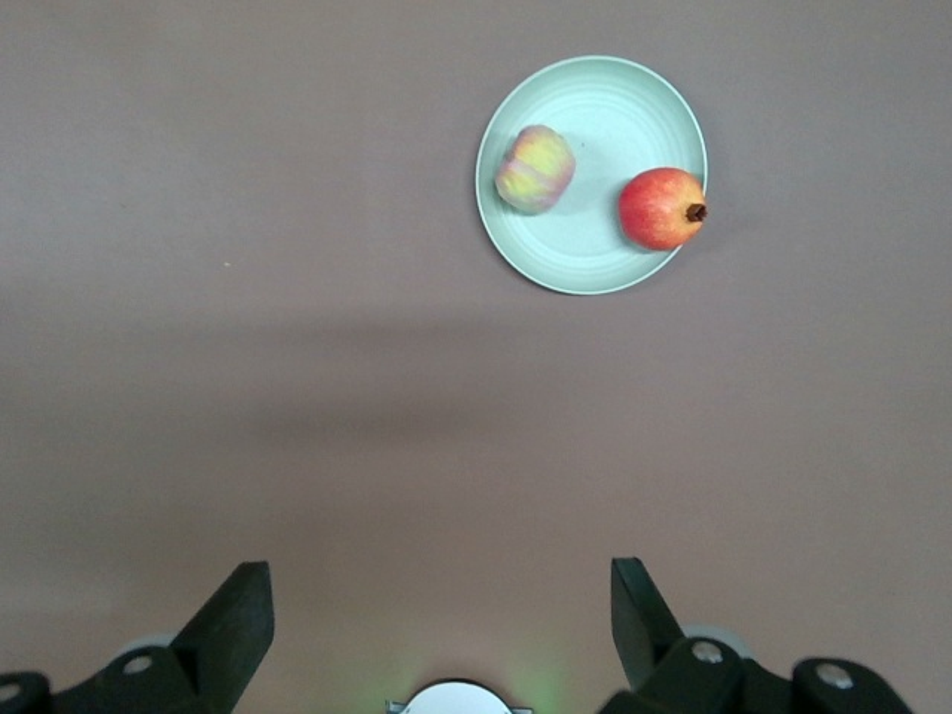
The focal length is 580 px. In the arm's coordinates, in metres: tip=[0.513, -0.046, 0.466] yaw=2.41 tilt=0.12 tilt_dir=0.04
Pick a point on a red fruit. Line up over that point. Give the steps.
Red fruit: pixel (662, 208)
Where the gripper would land: (501, 329)
Error right in the picture ≈ 0.147 m
Error up in the picture ≈ 0.121 m
Picture right, in the arm's axes = (cos(yaw), sin(yaw)) = (cos(2.41), sin(2.41)) = (-0.744, 0.668)
Picture up, in the arm's axes = (-sin(yaw), cos(yaw)) = (-0.668, -0.744)
Move = error right * picture right + error up * picture up = 0.147 * (-0.744, 0.668) + 0.121 * (-0.668, -0.744) = (-0.190, 0.008) m
New position = tip + move = (0.513, -0.046) + (-0.190, 0.008) = (0.323, -0.038) m
Length of the move = sqrt((-0.190)^2 + 0.008^2) = 0.190 m
Lined up before moving (within 0.02 m)? 0.190 >= 0.02, so no
